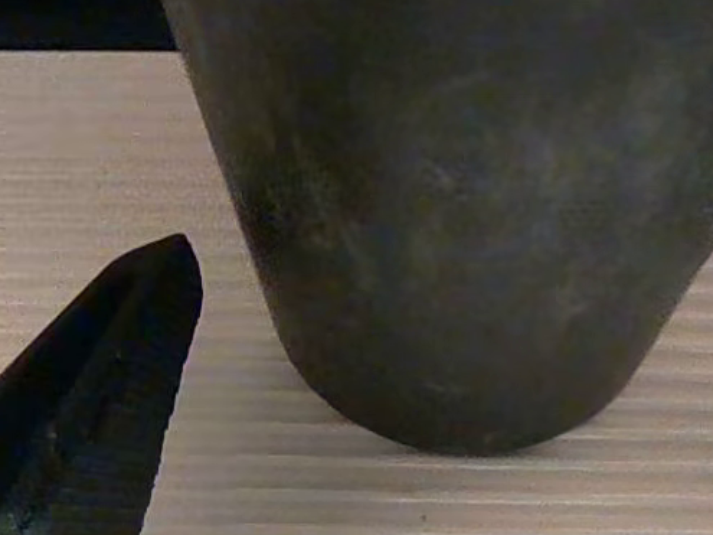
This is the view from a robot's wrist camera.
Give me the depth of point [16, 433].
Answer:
Roughly 8.6 cm
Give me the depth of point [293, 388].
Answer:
Roughly 14.5 cm
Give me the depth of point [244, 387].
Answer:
Roughly 14.5 cm
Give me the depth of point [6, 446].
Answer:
Roughly 8.5 cm
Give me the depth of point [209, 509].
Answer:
Roughly 13.3 cm
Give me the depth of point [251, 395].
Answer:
Roughly 14.4 cm
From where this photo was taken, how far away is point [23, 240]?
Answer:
Roughly 16.7 cm
